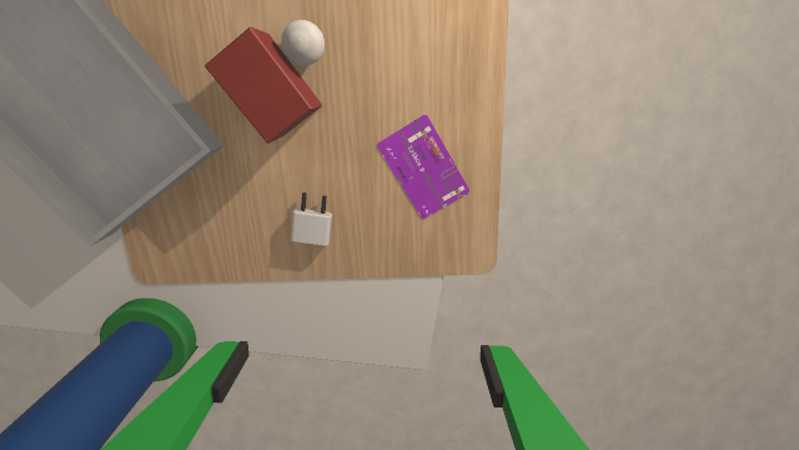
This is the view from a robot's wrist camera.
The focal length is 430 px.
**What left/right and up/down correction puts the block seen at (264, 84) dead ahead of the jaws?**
Left: 9.5 centimetres, up: 7.7 centimetres.

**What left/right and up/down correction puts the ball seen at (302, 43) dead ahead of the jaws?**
Left: 6.7 centimetres, up: 10.9 centimetres.

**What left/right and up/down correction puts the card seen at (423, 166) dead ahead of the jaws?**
Right: 3.2 centimetres, up: 0.4 centimetres.

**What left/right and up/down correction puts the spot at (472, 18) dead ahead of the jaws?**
Right: 7.1 centimetres, up: 13.2 centimetres.

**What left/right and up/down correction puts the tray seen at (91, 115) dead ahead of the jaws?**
Left: 26.7 centimetres, up: 5.1 centimetres.

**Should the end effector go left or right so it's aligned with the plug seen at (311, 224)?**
Left.

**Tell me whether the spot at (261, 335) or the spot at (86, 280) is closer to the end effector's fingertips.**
The spot at (261, 335).

